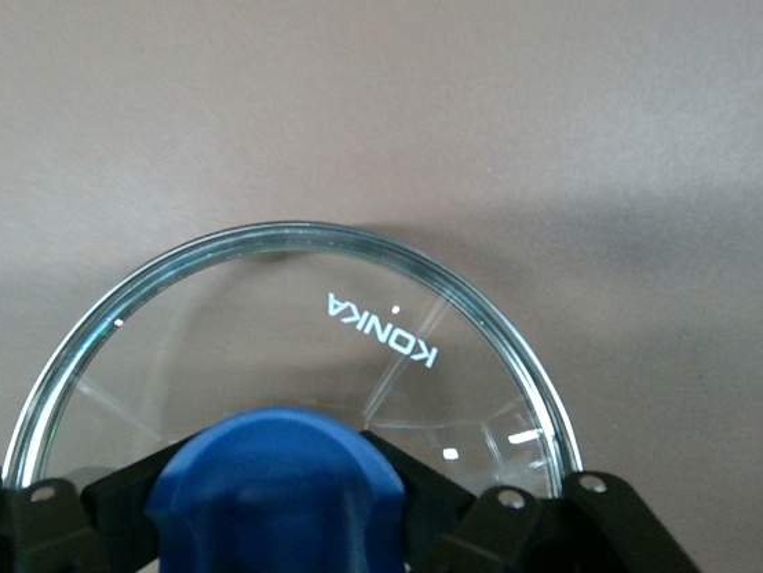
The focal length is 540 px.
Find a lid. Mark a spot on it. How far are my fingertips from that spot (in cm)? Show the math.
Where the fingertips would meet: pixel (293, 450), depth ≈ 16.4 cm
Lid: pixel (329, 318), depth ≈ 22.0 cm
Ahead = object depth - fingertip depth = 22.0 - 16.4 = 5.6 cm
Right of the fingertips ≈ 1.2 cm
Down from the fingertips ≈ -3.3 cm
Total distance = √(ahead² + right² + down²) = √(5.6² + 1.2² + (-3.3)²) = 6.6 cm
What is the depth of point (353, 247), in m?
0.179
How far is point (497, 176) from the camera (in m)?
0.218
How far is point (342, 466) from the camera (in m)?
0.121
